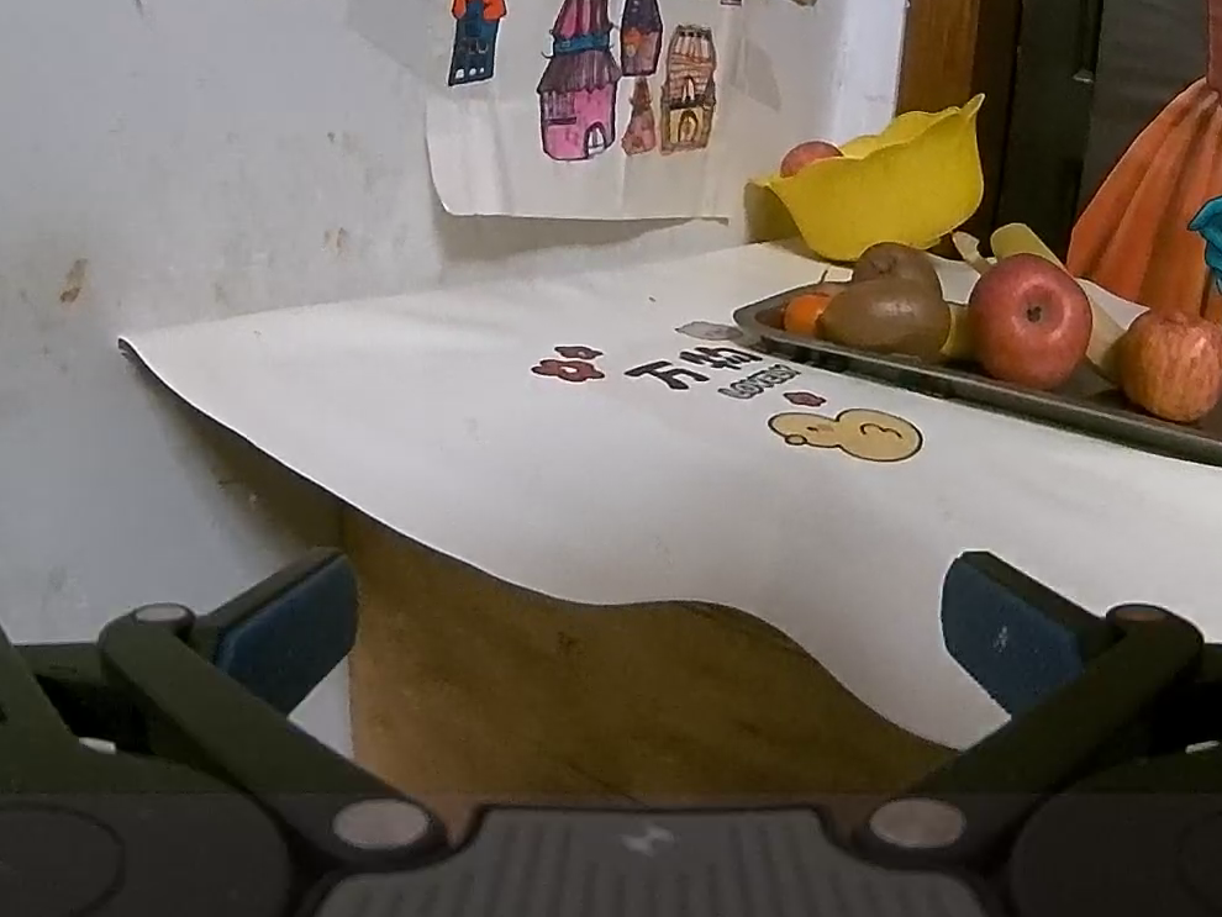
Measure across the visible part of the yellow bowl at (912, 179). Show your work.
Real size ≈ 16.9 cm
Opposite edges: (800, 233), (978, 152)
Size in the image = sqrt((978 - 800)^2 + (233 - 152)^2) = 196 px
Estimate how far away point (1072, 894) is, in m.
0.05
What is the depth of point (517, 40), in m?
0.52
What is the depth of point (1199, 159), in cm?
99.5
